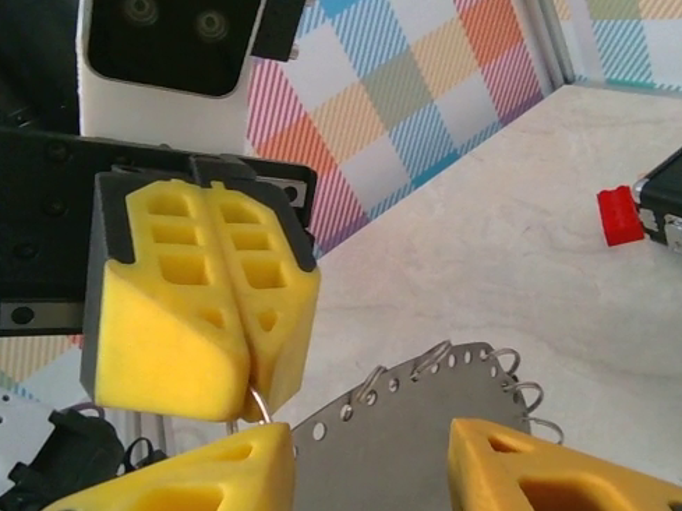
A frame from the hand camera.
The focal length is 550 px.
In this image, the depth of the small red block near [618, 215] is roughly 50.1 cm.
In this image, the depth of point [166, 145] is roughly 17.4 cm.
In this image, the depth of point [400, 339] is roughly 55.0 cm.
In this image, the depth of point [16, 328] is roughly 16.7 cm.
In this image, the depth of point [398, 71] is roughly 76.7 cm.
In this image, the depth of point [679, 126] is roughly 58.9 cm.
